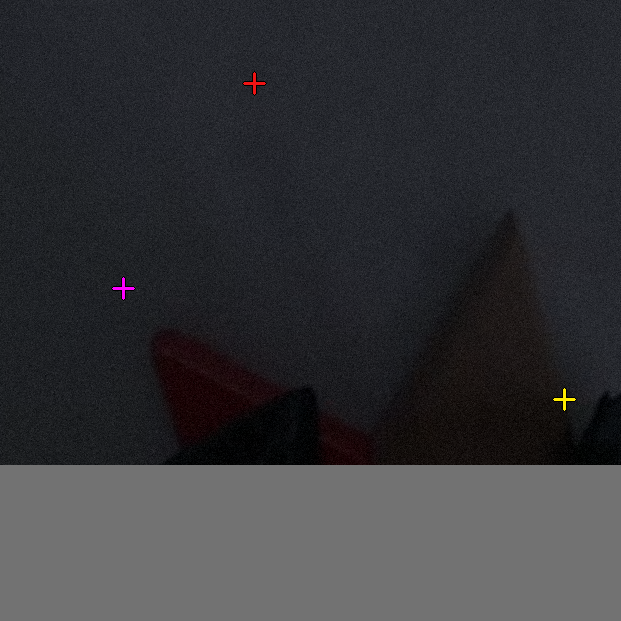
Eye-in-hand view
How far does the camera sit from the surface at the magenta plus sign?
From where the picture was taken, the surface at the magenta plus sign is about 5.0 in away.

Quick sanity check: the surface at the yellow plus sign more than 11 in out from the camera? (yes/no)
no

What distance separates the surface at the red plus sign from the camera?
Measured from the camera, the surface at the red plus sign is 4.7 in away.

